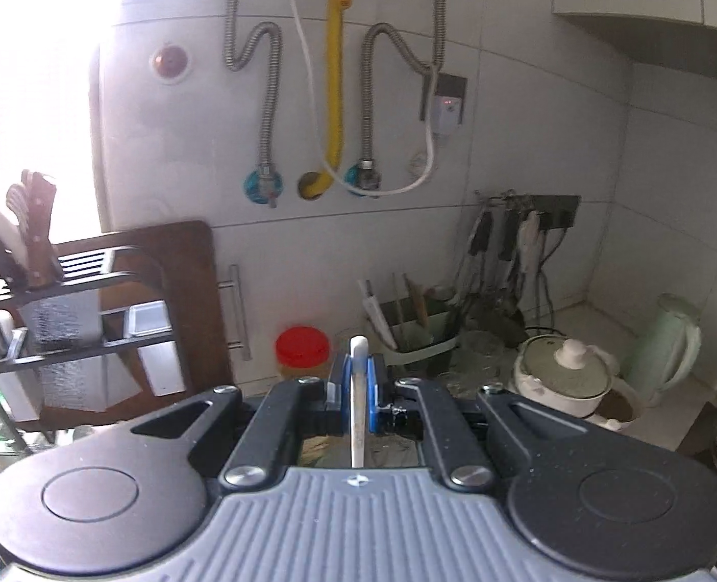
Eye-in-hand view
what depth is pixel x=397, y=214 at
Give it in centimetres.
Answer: 66.0 cm
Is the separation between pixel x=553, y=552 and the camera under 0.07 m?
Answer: yes
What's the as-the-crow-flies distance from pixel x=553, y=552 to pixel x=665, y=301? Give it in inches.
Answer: 35.6 in
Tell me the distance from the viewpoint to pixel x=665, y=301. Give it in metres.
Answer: 0.658 m
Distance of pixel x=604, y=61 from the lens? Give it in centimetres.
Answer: 70.8 cm
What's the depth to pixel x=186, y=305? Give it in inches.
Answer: 20.5 in
